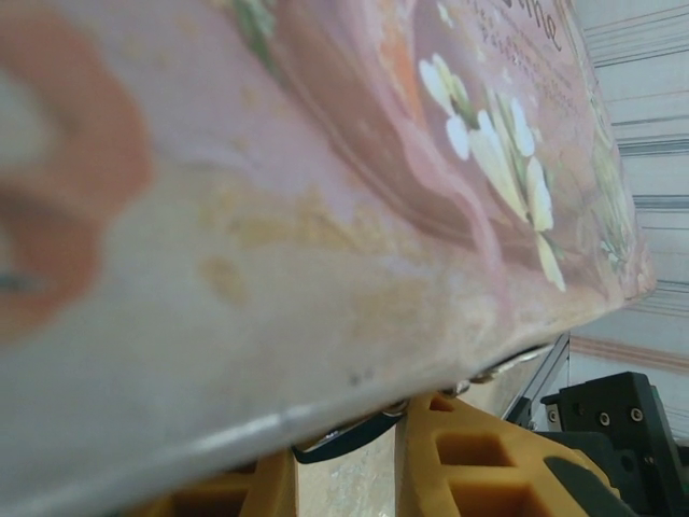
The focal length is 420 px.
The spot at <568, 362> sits 67.5 cm from the camera.
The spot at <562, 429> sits 19.8 cm from the camera.
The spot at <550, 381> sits 59.8 cm from the camera.
